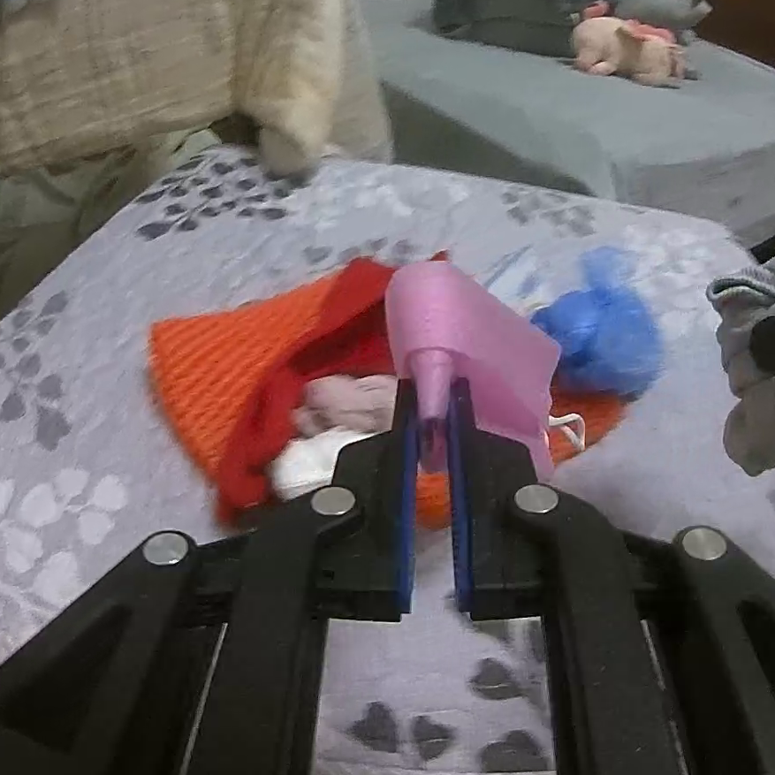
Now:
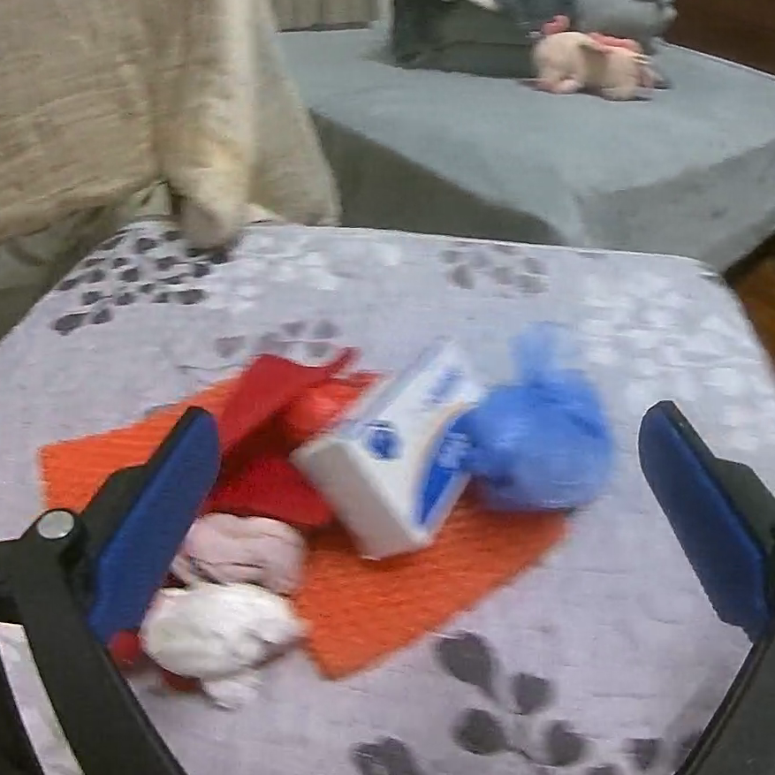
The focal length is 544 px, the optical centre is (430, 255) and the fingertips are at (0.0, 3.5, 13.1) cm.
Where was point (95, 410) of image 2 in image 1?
[189, 302]
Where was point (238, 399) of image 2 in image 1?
[342, 289]
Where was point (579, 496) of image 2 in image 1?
[637, 385]
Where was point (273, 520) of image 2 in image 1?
[390, 378]
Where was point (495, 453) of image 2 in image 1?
[571, 338]
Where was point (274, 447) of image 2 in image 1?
[375, 330]
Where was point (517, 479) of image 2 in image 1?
[590, 361]
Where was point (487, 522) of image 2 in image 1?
[559, 402]
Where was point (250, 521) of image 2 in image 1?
[372, 377]
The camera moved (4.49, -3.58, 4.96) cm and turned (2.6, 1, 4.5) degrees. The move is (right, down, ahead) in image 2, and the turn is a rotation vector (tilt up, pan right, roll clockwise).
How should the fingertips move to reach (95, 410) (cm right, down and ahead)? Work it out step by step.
Same point in image 1: (189, 302)
Lens distortion: too large to triangulate
Estimated depth ≈ 27.7 cm
Right of the camera ≈ -20.5 cm
Down from the camera ≈ 9.5 cm
From the fingertips = (right, down, depth) - fingertips = (-20.5, 9.5, 27.7) - (0.0, 3.5, 13.1) = (-20.5, 6.0, 14.6) cm
Would closing now pinch that exact spot? no
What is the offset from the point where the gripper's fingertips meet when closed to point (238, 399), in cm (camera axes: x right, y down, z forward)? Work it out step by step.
Same point in image 1: (342, 289)
Lens distortion: too large to triangulate
Estimated depth ≈ 25.9 cm
Right of the camera ≈ -9.8 cm
Down from the camera ≈ 7.4 cm
From the fingertips = (right, down, depth) - fingertips = (-9.8, 7.4, 25.9) - (0.0, 3.5, 13.1) = (-9.8, 3.9, 12.8) cm
Would closing now pinch that exact spot? no
